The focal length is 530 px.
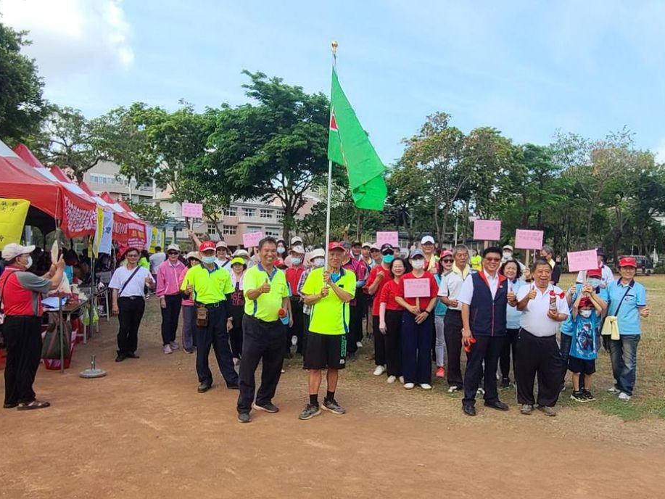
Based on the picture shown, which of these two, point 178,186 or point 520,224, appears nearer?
point 178,186

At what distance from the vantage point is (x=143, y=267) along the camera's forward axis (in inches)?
332

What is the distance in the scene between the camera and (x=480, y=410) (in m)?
5.70

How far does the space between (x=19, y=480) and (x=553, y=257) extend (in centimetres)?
707

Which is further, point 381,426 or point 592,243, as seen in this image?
point 592,243

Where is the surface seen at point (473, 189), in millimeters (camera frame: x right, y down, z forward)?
(7761, -3286, 28828)

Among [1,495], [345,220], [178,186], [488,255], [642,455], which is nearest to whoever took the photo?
[1,495]

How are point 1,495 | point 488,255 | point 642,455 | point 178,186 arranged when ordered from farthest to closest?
1. point 178,186
2. point 488,255
3. point 642,455
4. point 1,495

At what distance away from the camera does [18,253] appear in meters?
5.46

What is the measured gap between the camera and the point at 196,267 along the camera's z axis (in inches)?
254

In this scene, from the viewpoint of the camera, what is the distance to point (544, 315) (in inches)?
215

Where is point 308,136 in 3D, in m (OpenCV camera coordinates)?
(-0.79, -3.74, 17.44)

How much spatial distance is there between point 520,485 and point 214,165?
54.9 ft

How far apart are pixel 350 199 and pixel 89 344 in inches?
864

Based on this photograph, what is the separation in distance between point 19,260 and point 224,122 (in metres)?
13.9

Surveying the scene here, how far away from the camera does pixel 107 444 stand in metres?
4.48

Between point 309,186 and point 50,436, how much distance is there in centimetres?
1533

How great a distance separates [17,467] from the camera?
3.99 meters

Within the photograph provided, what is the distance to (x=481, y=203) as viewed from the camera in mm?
29780

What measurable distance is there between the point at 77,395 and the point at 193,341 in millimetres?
2717

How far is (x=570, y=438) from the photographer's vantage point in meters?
4.93

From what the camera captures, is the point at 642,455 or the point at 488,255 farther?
the point at 488,255

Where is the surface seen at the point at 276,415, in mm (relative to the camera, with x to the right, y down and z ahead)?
(-573, 1700, 5392)
